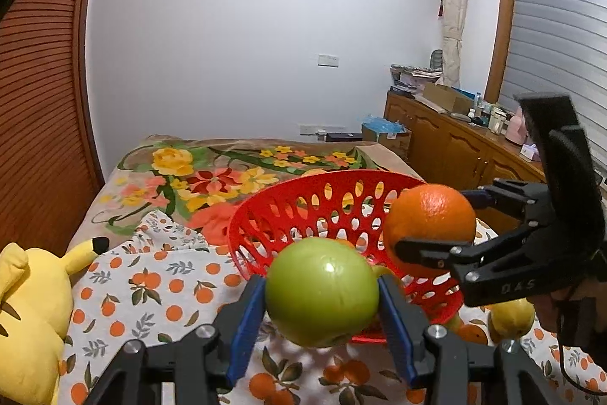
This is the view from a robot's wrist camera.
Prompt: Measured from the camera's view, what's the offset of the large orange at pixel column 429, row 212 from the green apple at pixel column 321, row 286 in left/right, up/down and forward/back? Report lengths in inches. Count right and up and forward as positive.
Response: 3.1, 1.1, 3.4

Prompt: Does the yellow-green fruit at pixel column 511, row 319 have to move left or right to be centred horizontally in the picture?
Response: left

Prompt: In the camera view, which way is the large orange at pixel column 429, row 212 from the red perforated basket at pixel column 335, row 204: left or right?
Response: right

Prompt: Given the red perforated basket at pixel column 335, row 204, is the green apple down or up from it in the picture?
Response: down

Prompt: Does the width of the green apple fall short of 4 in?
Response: Yes

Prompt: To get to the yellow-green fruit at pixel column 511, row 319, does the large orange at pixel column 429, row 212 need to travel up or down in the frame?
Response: down

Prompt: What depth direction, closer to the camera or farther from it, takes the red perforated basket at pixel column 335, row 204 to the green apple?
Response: closer

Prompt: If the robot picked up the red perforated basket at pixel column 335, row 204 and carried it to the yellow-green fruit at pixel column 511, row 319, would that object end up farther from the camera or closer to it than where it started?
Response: closer

